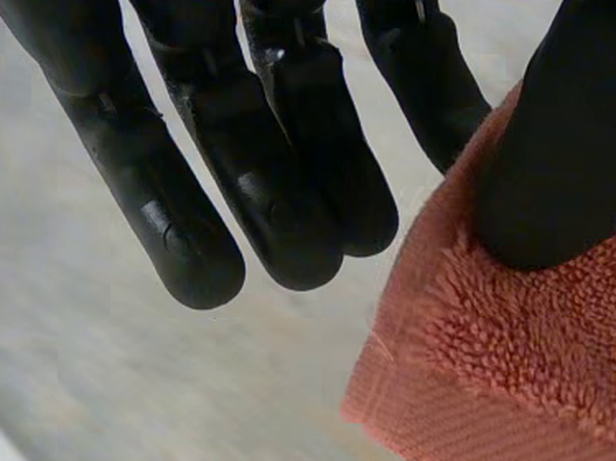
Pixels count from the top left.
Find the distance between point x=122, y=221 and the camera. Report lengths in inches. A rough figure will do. Its depth is about 30 in.
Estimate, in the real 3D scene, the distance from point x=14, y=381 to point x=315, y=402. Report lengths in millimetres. Close to 358 mm.
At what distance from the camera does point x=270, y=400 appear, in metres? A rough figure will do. Depth: 0.60 m.
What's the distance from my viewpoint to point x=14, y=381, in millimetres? It's roughly 728 mm from the lens.
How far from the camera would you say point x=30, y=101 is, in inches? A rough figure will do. 36 in from the camera.
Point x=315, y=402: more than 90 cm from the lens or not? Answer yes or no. No
